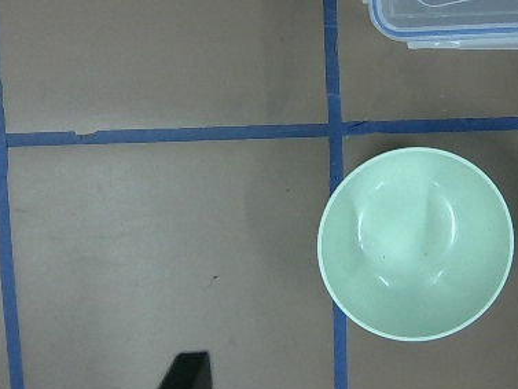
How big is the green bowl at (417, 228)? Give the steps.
Real size ≈ 13.2 cm
Edges: (318, 243), (513, 243)
Size in pixels = 513 − 318 = 195 px
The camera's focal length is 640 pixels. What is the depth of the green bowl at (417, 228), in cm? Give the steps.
Depth = focal length × real size / size in pixels = 640 × 13.2 / 195 = 43.3 cm
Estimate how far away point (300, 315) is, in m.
0.488
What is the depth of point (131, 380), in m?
0.485
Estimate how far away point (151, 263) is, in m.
0.477
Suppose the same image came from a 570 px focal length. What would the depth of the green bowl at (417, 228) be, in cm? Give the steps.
Depth = focal length × real size / size in pixels = 570 × 13.2 / 195 = 38.6 cm
